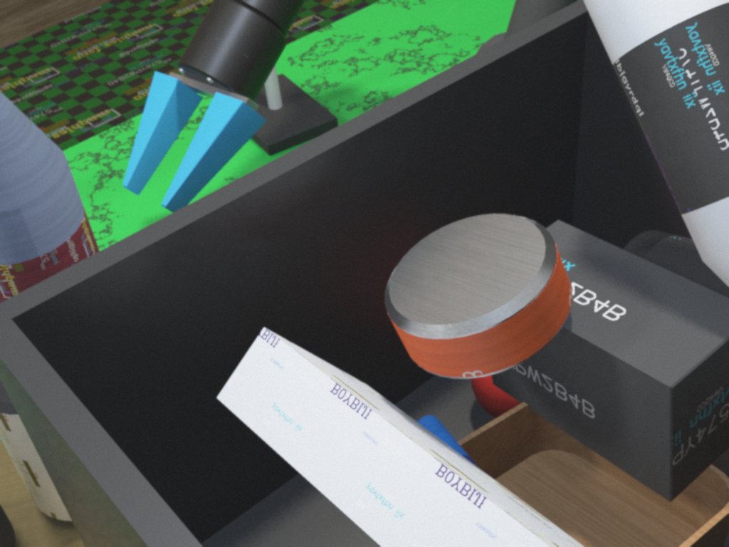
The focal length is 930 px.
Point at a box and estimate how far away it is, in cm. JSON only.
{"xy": [633, 365], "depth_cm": 41.5}
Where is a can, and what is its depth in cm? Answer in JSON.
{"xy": [479, 295], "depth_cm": 41.6}
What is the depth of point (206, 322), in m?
0.473
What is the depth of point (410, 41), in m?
1.017
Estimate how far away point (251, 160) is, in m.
0.868
